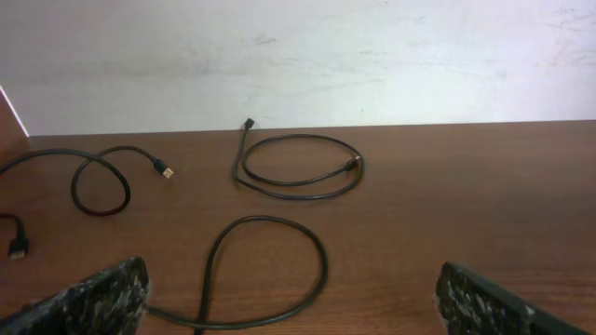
fingertip-to-plug seen at 160,166 distance	0.429 meters
